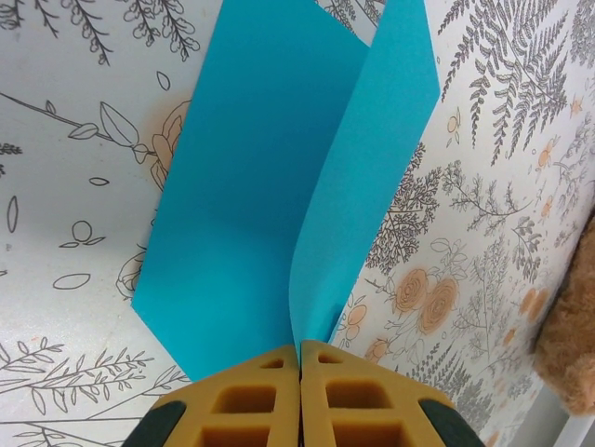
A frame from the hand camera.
the point at column 103, row 121 z-depth (m) ... 0.087
nearest pick (the point at column 444, row 82, the point at column 114, row 138) ... point at column 114, row 138
camera range to the point at column 195, row 314 (m) ... 0.113
the point at column 114, row 138 distance from the point at column 549, row 228 (m) ... 0.346
